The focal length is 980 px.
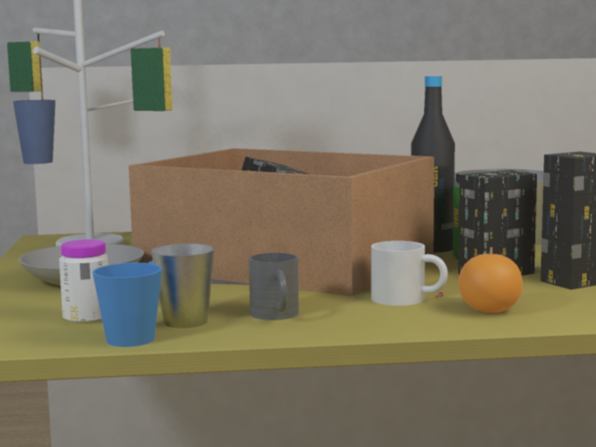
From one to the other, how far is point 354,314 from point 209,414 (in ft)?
3.52

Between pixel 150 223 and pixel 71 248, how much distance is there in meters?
0.31

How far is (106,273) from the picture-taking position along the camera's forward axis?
1.22 metres

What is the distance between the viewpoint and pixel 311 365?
1178 mm

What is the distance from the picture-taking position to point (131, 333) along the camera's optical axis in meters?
1.17

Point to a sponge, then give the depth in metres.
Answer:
[24,66], 1.780 metres

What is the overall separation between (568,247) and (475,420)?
1.04 metres

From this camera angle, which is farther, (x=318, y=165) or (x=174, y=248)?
(x=318, y=165)

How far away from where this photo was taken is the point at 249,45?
13.087 ft

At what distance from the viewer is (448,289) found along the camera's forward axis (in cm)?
143.5

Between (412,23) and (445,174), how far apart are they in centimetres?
258.2

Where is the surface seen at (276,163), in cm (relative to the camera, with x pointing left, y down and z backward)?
(3.9, -10.5, -172.3)

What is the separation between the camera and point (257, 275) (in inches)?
50.48

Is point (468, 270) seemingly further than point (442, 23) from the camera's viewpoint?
No

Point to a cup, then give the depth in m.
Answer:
(185, 283), 1.237 m

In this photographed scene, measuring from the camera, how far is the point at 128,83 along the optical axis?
7.024 feet

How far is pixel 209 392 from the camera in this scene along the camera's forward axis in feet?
7.48

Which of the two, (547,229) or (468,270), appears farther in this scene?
(547,229)

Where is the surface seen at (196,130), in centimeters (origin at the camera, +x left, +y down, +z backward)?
(22.5, -20.7, -217.3)
